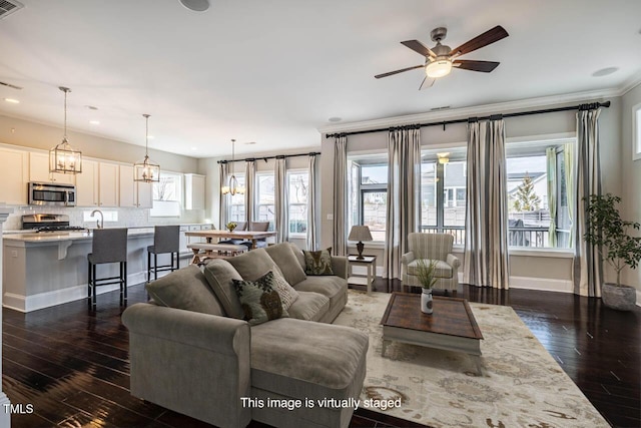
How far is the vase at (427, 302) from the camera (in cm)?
264.6
